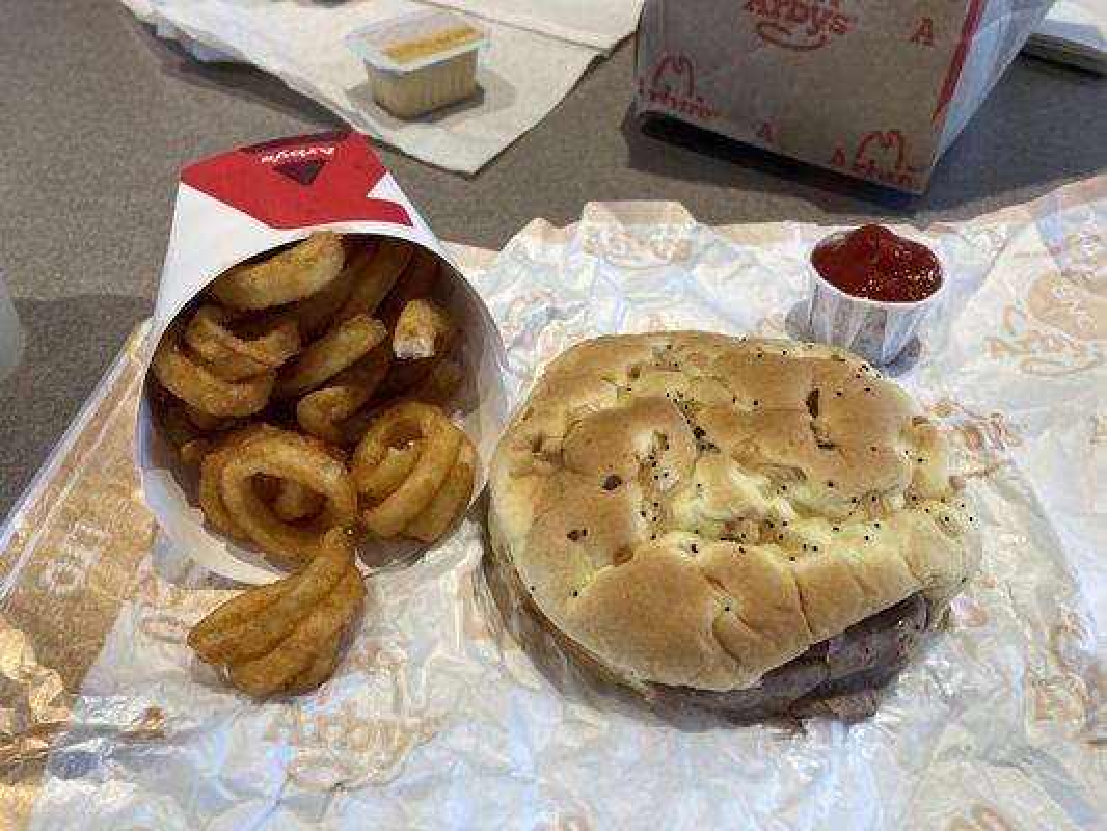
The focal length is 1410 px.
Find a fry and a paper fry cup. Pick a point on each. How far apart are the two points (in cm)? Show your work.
Fry: at (279, 607), depth ≈ 34.3 cm
Paper fry cup: at (260, 225), depth ≈ 35.2 cm
Difference across the image ≈ 9.4 cm
Depth difference = 35.2 - 34.3 = 0.9 cm
Total distance = sqrt(difference across the image^2 + depth difference^2) = sqrt(9.4^2 + 0.9^2) = 9.4 cm
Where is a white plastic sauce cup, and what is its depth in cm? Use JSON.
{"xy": [865, 320], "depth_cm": 42.5}
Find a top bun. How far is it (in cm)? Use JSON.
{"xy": [719, 503], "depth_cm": 34.0}
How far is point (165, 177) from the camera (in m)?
0.527
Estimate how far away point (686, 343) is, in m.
0.389
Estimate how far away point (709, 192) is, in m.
0.526
